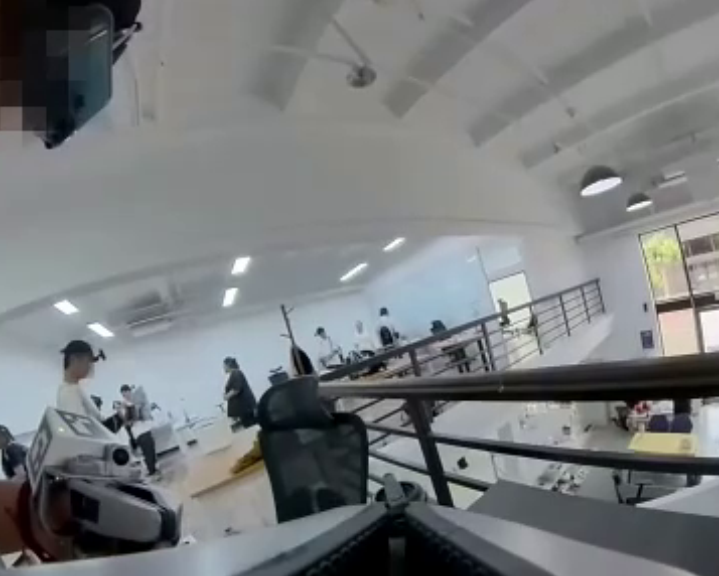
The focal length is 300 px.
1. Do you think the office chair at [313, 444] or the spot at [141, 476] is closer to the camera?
the spot at [141, 476]
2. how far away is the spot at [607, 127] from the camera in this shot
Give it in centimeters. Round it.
354 centimeters
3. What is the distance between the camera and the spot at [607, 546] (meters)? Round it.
0.28 meters
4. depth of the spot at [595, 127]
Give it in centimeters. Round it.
359 centimeters
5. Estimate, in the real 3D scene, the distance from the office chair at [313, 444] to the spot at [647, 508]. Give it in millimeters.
928 millimeters
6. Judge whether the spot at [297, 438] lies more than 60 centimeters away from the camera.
yes
